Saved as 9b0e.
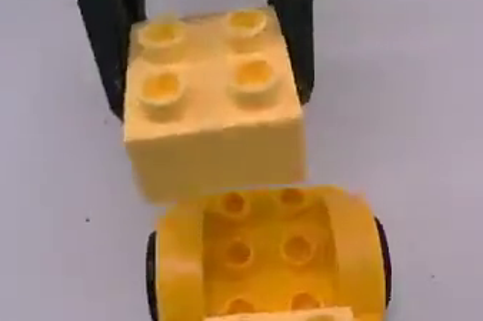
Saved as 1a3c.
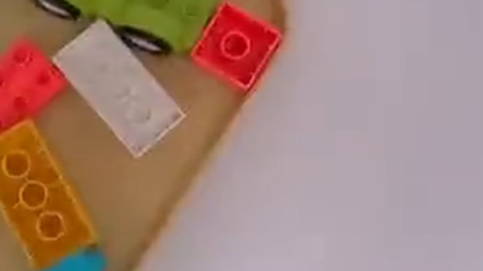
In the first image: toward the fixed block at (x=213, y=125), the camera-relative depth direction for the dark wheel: closer
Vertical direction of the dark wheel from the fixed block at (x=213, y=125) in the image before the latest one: down
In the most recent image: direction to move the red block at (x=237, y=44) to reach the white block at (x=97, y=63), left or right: left
